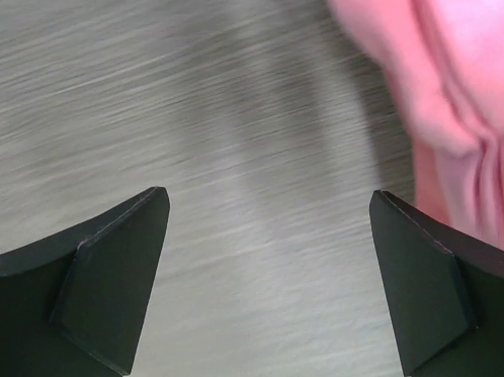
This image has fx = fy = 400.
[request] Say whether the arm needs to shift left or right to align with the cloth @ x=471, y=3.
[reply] right
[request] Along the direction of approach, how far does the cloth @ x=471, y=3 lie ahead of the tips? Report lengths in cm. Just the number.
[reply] 1.8
